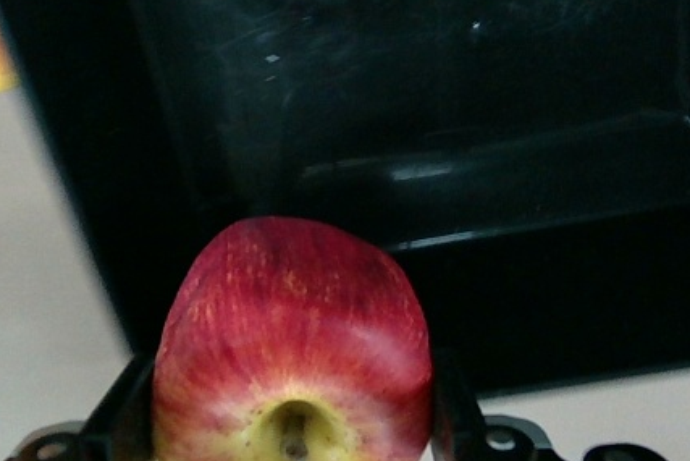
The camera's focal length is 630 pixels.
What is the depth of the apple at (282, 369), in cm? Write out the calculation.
True span: about 6.0 cm
Edge pixels: (155, 369), (430, 369)
Span in the image = 430 - 155 = 275 px
Depth = focal length * true span / span in the image = 630 * 6.0 / 275 = 13.7 cm
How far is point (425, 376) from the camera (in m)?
0.138
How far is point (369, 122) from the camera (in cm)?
30.4
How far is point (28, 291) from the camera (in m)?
0.342
